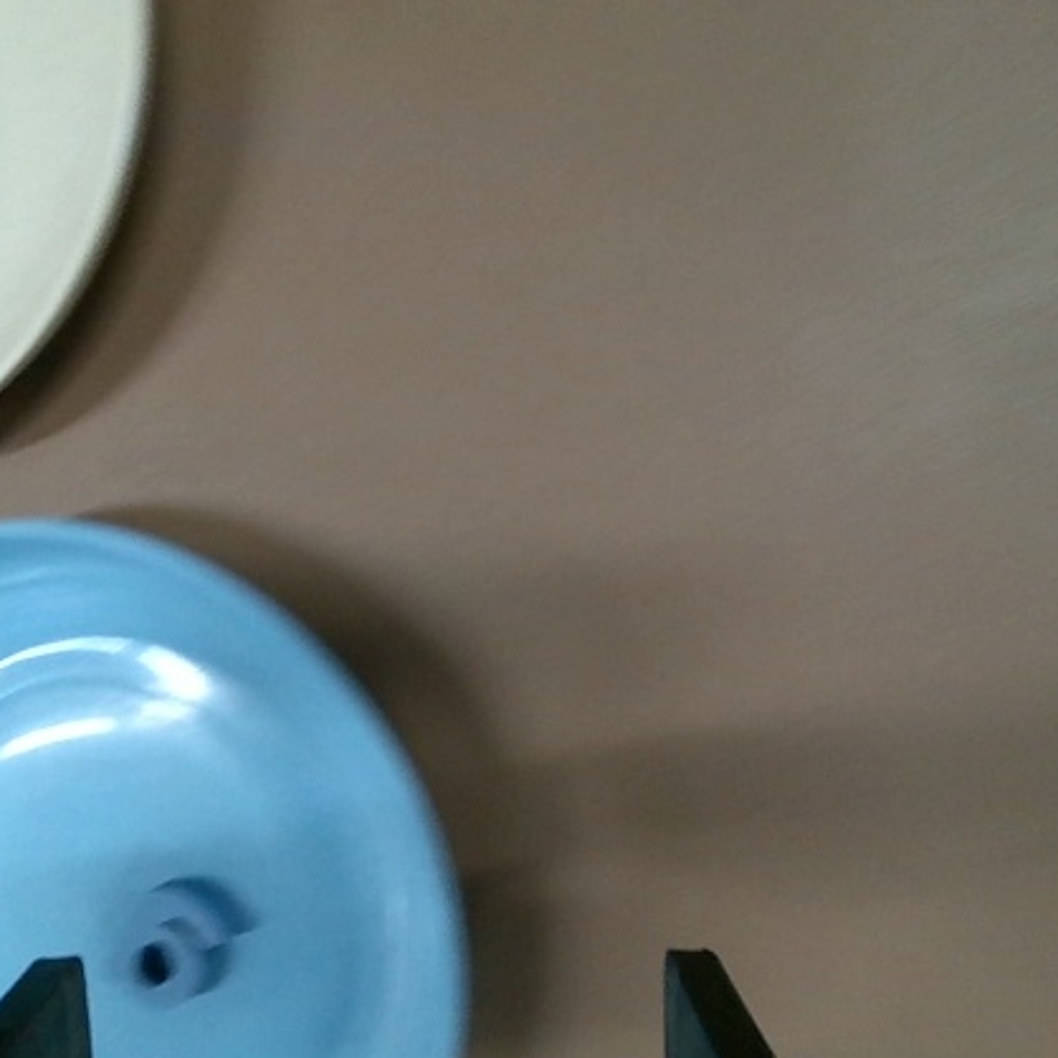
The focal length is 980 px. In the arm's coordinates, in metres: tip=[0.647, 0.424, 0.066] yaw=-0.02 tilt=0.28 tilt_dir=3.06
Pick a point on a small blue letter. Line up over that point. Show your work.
Small blue letter: at (175, 947)
Going straight down, the gripper lands at: (472, 843)
Gap right in the picture ≈ -0.068 m
Gap up in the picture ≈ -0.025 m
Picture right, in the arm's axes = (cos(yaw), sin(yaw)) = (cos(-0.02), sin(-0.02)) = (1.000, -0.020)
Picture up, in the arm's axes = (-sin(yaw), cos(yaw)) = (0.020, 1.000)
Move = gap right · picture right + gap up · picture up = -0.068 · (1.000, -0.020) + (-0.025) · (0.020, 1.000) = (-0.069, -0.024) m
New position = tip + move = (0.647, 0.424) + (-0.069, -0.024) = (0.578, 0.400) m
Distance to move = √((-0.069)² + (-0.024)²) = 0.073 m
Lined up to begin with (within 0.02 m)? 0.073 ≥ 0.02, so no
